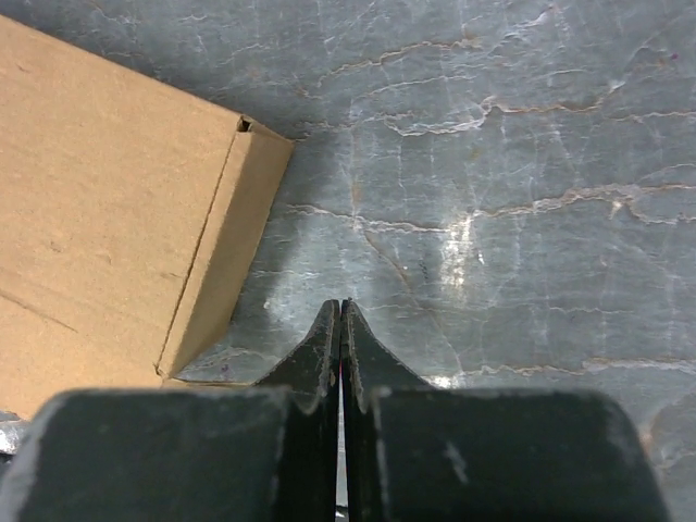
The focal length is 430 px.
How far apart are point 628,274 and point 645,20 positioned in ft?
0.312

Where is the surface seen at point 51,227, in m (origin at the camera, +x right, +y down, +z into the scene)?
(-0.100, -0.012, 0.143)

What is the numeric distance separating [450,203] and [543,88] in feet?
0.183

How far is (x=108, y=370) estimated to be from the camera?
151 mm

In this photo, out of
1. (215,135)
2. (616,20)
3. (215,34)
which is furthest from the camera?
(215,34)

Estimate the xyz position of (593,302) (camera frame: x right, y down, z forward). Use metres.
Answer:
(0.101, 0.017, 0.173)

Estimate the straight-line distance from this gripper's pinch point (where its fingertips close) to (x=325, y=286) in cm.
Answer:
4.0

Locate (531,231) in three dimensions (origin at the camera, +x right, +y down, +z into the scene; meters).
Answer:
(0.075, -0.012, 0.172)

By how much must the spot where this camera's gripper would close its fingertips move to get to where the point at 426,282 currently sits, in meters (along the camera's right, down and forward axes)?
(0.037, -0.009, 0.032)

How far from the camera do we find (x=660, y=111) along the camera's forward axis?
0.159m

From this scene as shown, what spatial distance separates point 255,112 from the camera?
18.0 centimetres

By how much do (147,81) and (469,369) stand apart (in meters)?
0.164

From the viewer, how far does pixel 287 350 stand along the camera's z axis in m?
0.195

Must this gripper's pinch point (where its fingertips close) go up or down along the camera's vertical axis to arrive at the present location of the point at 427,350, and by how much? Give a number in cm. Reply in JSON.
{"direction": "down", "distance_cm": 2.1}

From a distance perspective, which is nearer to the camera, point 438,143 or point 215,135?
point 215,135

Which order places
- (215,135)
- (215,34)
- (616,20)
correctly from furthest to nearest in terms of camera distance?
(215,34), (616,20), (215,135)

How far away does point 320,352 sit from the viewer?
0.098 m

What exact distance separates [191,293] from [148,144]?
0.050 m

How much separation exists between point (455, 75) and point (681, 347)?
14.3cm

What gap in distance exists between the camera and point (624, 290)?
17.1cm

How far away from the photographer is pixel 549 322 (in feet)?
0.581

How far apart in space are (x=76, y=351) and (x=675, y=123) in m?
0.237

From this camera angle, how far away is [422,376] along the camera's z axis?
0.188m

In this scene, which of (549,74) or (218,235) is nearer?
(218,235)

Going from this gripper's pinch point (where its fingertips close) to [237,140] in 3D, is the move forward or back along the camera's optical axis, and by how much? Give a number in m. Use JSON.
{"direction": "back", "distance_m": 0.019}

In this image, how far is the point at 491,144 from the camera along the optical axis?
0.169 meters

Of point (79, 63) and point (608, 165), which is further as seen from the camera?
point (608, 165)
